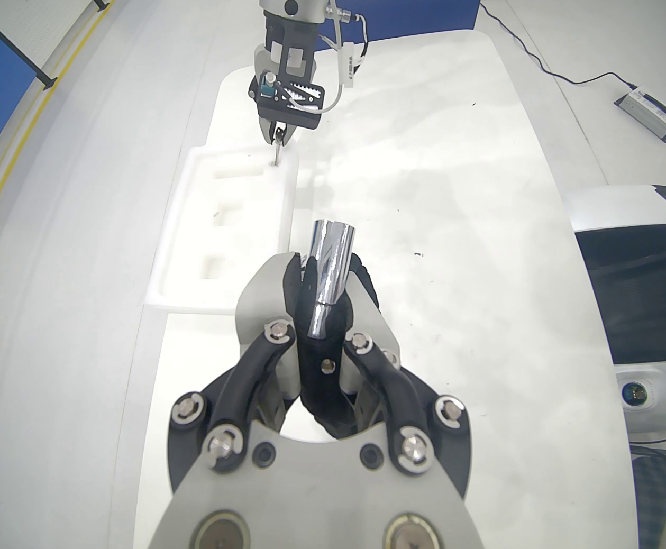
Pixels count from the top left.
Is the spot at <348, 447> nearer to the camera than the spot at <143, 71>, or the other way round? The spot at <348, 447> is nearer.
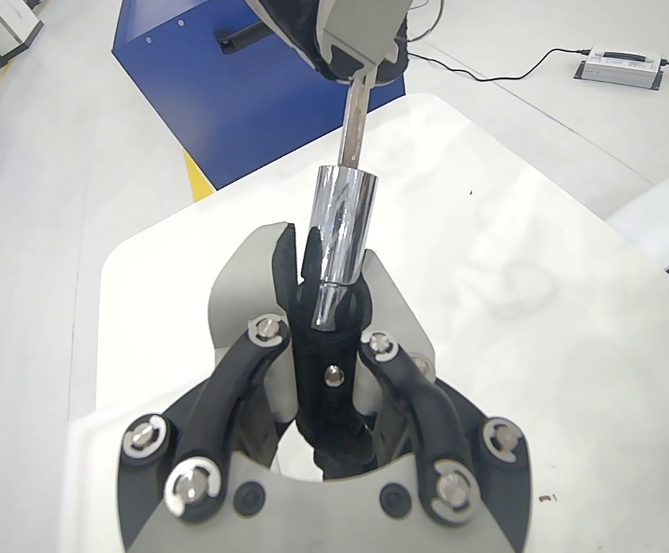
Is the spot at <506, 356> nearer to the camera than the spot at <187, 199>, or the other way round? The spot at <506, 356> is nearer.
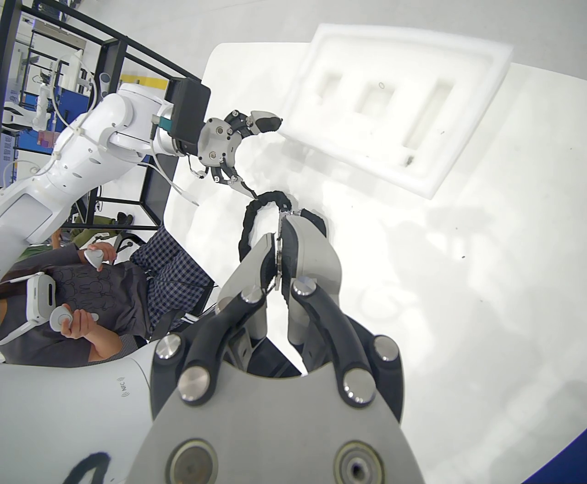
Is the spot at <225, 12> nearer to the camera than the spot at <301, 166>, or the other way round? The spot at <301, 166> is nearer.
